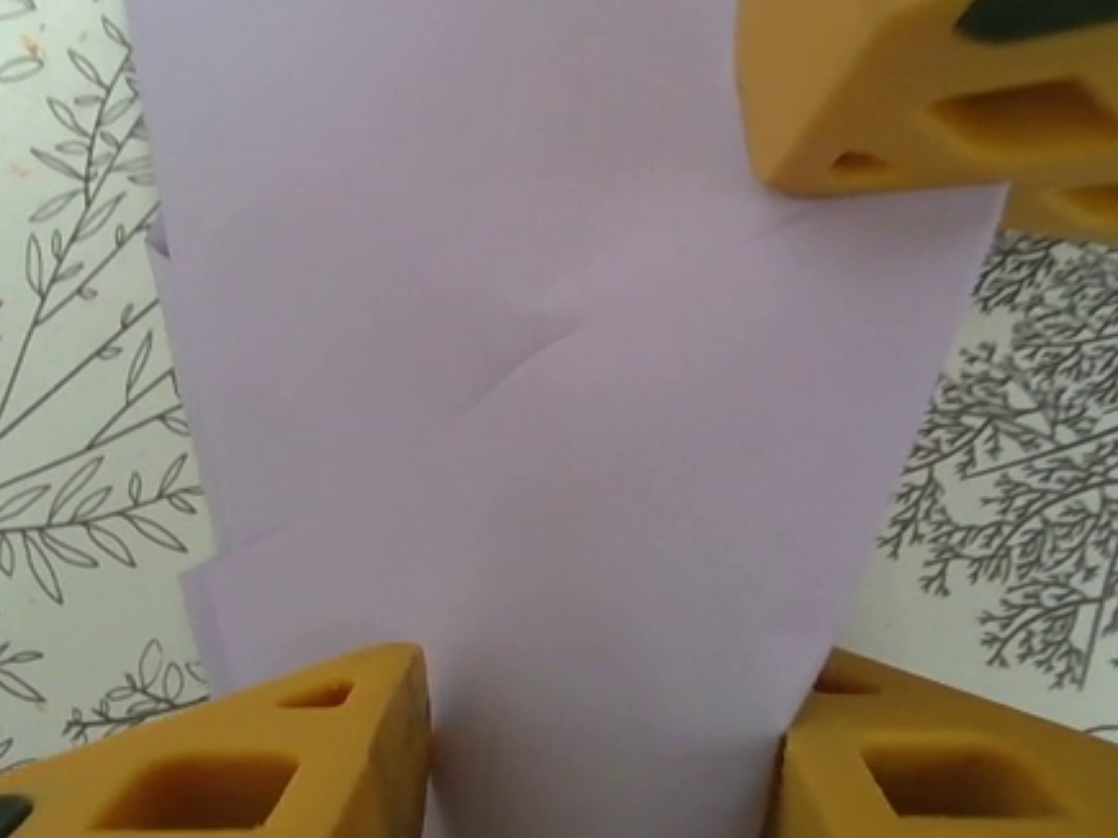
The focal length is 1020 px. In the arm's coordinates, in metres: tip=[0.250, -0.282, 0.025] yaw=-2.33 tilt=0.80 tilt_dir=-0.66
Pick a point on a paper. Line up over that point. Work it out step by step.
Paper: pixel (553, 402)
Where the gripper would land: (577, 688)
Error right in the image ≈ -0.002 m
Error up in the image ≈ 0.027 m
Image right, in the arm's axes = (cos(yaw), sin(yaw)) = (cos(-2.33), sin(-2.33)) = (-0.688, -0.725)
Image up, in the arm's axes = (-sin(yaw), cos(yaw)) = (0.725, -0.688)
Move = error right · image right + error up · image up = -0.002 · (-0.688, -0.725) + 0.027 · (0.725, -0.688) = (0.021, -0.017) m
Goal = tip + move = (0.250, -0.282) + (0.021, -0.017) = (0.271, -0.299) m
Length of the move = √(0.021² + (-0.017)²) = 0.027 m
Lined up already (within 0.02 m)? 0.027 ≥ 0.02, so no
